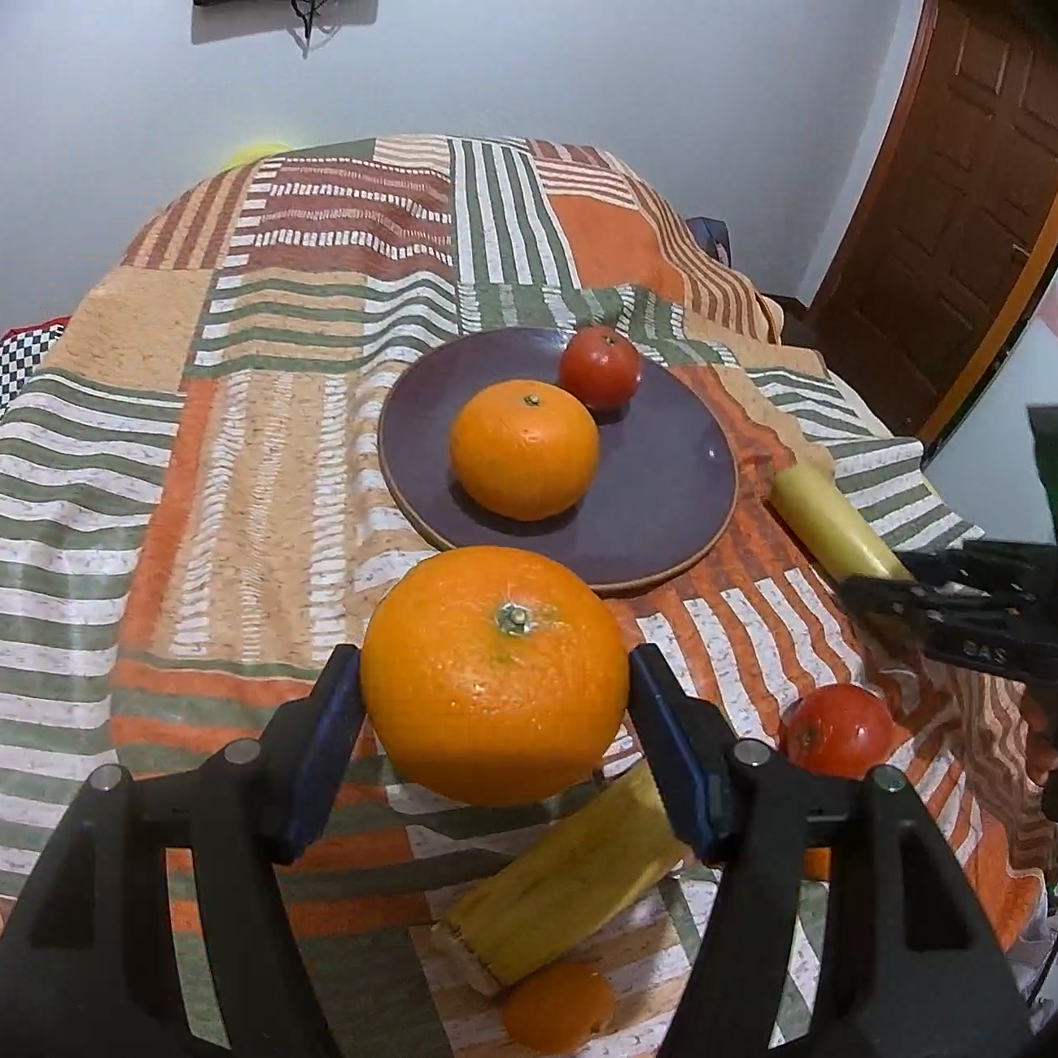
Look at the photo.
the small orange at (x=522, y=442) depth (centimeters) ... 21
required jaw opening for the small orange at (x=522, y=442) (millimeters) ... 66
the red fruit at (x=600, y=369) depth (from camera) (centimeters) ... 26
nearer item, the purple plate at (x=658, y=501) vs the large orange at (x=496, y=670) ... large orange
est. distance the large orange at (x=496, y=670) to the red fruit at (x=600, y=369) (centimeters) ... 21
